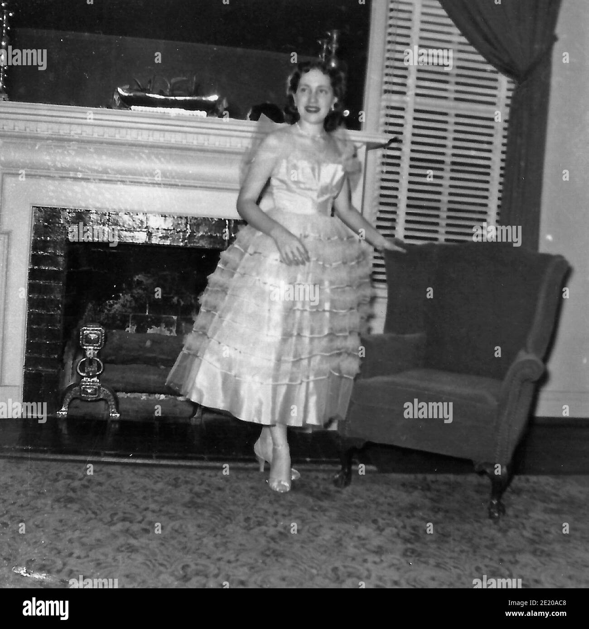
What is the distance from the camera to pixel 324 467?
3119 mm

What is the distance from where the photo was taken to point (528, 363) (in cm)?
256

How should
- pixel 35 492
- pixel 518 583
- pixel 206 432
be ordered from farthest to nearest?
pixel 206 432, pixel 35 492, pixel 518 583

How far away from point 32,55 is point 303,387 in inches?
123

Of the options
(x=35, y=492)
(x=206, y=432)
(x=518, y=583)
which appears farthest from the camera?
(x=206, y=432)

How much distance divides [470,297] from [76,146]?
252 centimetres

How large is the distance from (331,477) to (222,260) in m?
1.13

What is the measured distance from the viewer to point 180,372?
9.19 feet

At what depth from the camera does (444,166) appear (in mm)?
4371

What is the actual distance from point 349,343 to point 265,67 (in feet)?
8.36

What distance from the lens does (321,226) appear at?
2.74 metres

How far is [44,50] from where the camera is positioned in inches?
167

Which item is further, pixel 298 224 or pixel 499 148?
pixel 499 148

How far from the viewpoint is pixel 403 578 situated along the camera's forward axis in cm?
200

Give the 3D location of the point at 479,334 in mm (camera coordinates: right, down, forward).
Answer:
(889, 95, 3061)

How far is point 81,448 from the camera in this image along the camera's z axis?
3.24 metres

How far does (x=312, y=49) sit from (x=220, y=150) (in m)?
1.17

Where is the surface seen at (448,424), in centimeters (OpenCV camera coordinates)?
(64, 46, 264)

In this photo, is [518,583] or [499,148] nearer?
[518,583]

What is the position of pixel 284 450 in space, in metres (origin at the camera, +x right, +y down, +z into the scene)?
(-0.04, 0.58, 2.72)

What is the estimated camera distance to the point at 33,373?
391 centimetres
